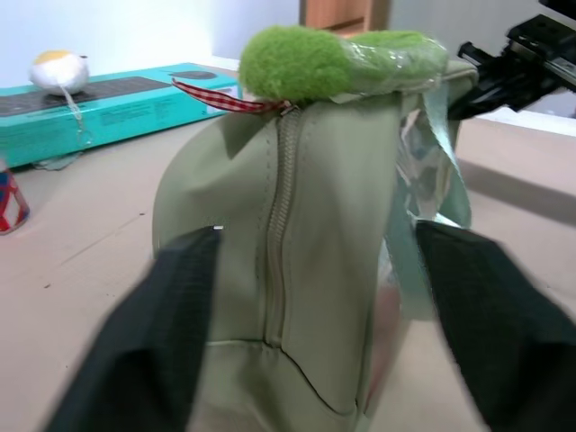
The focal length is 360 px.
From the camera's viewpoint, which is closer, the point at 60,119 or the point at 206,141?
the point at 206,141

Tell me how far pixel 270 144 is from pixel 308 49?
0.099 ft

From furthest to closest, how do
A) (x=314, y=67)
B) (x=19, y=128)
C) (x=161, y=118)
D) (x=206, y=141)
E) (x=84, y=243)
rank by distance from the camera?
(x=161, y=118) > (x=19, y=128) > (x=84, y=243) > (x=206, y=141) > (x=314, y=67)

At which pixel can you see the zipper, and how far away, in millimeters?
(277, 253), 121 millimeters

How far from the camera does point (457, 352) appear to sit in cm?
8.0

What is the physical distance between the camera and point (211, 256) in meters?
0.100

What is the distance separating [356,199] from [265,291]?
0.048 metres

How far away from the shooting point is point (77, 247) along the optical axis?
0.289m

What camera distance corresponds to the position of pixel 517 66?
0.879 feet

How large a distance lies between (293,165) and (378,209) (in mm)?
29

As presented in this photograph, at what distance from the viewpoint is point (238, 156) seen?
0.386 ft

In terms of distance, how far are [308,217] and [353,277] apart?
0.076ft

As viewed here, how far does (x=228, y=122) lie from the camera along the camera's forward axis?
0.129 meters

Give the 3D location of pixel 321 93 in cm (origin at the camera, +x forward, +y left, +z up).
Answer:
(11.2, -1.0, 3.9)

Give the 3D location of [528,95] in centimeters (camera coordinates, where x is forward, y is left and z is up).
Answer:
(27.6, -18.9, 9.4)

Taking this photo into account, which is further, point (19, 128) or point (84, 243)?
point (19, 128)

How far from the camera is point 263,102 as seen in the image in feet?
0.397

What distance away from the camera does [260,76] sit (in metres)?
0.107
